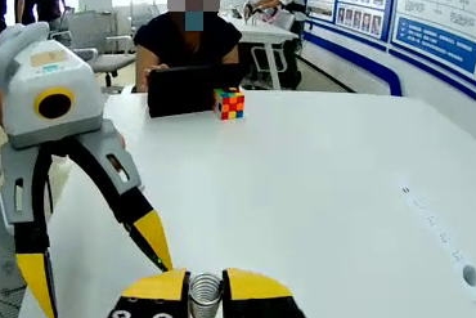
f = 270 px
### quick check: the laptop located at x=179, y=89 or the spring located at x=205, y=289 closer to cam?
the spring

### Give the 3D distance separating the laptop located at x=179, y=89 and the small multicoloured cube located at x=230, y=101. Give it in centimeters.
Roughly 11.7 centimeters.

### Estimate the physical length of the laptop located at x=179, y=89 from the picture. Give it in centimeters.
About 21.8 centimeters.

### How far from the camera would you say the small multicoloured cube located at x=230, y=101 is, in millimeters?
Around 596 millimeters.

